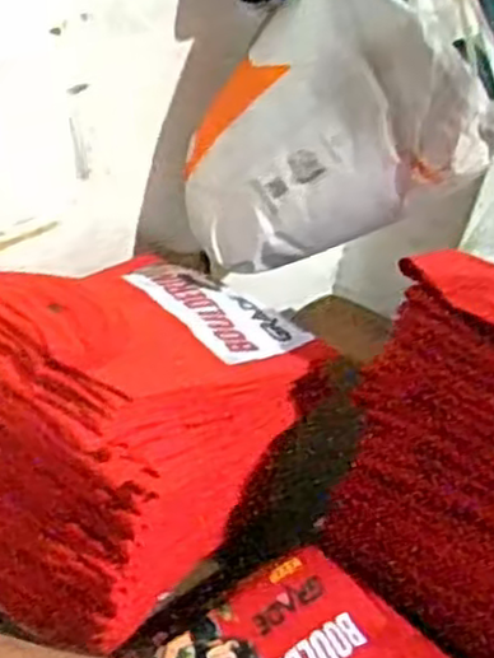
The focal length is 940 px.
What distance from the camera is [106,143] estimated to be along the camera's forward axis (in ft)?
3.107

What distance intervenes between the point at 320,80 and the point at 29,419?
415 millimetres

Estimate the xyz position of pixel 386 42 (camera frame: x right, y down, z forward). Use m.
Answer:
(0.119, -0.242, 0.875)

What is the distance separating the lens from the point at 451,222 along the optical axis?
1297 millimetres

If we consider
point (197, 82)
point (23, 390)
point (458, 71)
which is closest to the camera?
point (23, 390)

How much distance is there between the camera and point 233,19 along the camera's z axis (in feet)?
3.106

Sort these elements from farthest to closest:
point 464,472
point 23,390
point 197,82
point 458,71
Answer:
point 197,82 → point 458,71 → point 464,472 → point 23,390

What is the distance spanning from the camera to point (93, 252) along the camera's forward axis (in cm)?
98.2

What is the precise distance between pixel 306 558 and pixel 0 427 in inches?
11.46

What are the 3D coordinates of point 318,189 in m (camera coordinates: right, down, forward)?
(0.066, -0.127, 0.922)

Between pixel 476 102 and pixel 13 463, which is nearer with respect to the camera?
pixel 13 463

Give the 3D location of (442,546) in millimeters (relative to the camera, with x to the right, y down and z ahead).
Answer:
(174, 194, 833)

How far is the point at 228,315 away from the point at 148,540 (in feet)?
0.805

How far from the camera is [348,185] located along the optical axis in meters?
0.917

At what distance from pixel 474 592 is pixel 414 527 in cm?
7.7

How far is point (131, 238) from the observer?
103.1 cm

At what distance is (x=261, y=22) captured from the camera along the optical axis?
93.8cm

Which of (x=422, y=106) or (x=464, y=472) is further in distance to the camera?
(x=422, y=106)

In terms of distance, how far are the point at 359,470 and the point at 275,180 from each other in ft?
0.917

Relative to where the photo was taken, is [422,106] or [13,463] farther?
[422,106]

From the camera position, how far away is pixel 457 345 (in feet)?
2.559

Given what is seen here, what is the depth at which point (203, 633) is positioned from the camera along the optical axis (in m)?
0.775

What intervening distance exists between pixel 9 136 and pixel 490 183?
2.276 ft
